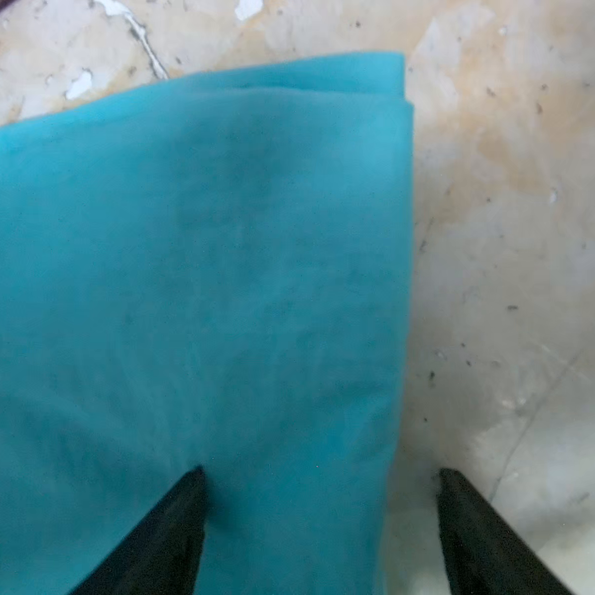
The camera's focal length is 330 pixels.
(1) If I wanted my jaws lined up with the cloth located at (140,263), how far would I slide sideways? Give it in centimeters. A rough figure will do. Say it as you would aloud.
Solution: left by six centimetres
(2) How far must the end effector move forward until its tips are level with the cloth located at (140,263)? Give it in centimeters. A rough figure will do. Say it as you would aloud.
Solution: three centimetres
